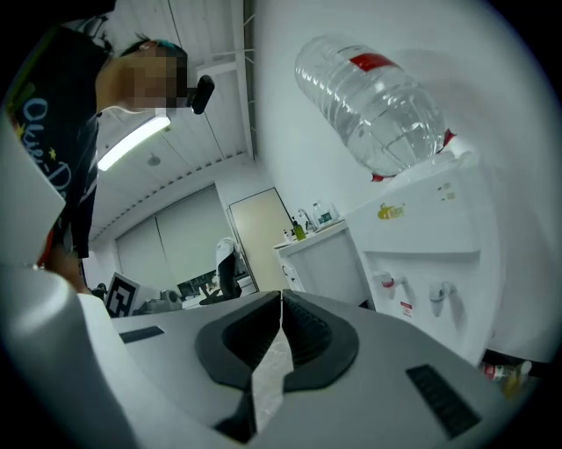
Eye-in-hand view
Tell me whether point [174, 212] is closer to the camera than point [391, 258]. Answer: no
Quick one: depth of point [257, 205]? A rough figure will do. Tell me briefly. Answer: In this image, the depth of point [257, 205] is roughly 2.2 m.
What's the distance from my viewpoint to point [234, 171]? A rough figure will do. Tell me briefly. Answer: From the lens, point [234, 171] is about 2.5 m away.
